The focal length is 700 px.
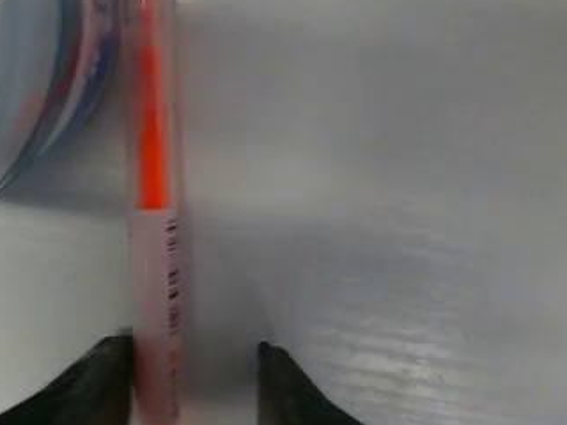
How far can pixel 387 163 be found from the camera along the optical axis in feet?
0.47

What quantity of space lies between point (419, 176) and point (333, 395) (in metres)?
0.05

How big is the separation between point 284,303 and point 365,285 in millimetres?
18

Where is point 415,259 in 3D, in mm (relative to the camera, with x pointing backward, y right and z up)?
(-148, 27, -10)

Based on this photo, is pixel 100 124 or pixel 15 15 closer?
pixel 15 15

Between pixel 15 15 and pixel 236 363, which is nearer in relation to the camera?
pixel 15 15

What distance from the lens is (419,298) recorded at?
0.15 m

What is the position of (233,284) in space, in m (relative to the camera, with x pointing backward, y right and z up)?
(-0.145, -0.011, -0.015)

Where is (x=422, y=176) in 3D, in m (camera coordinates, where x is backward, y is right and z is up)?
(-0.144, 0.028, 0.007)

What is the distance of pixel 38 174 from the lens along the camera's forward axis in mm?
136

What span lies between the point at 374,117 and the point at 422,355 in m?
0.05

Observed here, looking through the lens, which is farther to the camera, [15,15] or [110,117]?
[110,117]

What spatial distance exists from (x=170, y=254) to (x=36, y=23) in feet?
0.23

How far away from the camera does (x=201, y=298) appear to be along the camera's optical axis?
0.14 metres

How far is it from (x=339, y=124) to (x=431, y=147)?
0.02m

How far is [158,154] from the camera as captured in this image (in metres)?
0.13

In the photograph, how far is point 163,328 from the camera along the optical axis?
5.57 inches

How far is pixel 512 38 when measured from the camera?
5.51 inches

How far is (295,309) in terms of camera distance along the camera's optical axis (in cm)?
14.8

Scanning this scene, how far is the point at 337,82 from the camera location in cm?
13.9
